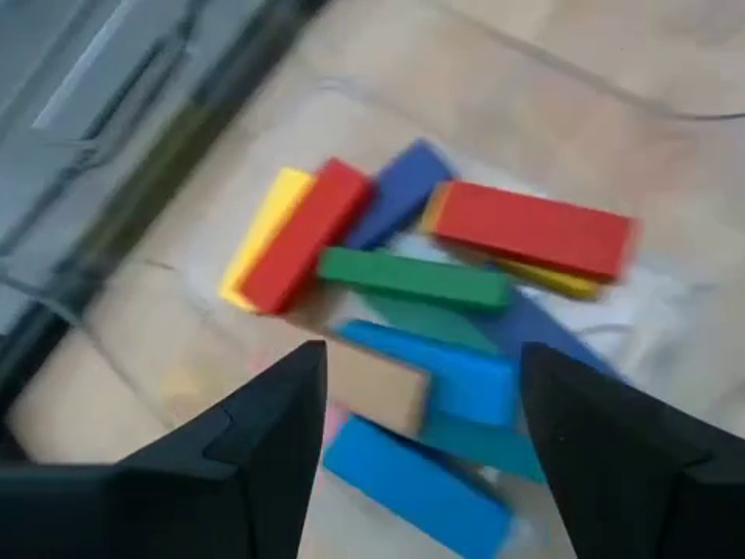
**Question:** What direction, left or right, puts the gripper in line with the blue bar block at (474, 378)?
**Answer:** Right.

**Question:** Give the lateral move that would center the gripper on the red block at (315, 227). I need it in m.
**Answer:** 0.037 m left.

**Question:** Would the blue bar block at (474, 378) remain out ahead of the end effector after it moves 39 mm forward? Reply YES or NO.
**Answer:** YES.

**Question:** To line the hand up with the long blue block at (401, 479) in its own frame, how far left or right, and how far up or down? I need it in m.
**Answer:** 0.001 m left, 0.079 m down.

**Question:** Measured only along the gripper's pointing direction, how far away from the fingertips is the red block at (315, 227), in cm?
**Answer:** 11.8 cm.

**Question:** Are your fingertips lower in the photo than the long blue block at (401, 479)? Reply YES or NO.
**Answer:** NO.

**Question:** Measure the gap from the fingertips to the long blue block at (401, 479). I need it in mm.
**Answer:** 97 mm.

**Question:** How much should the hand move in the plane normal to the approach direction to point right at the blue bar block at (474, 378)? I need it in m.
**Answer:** 0.026 m right, 0.041 m down.

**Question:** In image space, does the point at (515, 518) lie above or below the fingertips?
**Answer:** Below.

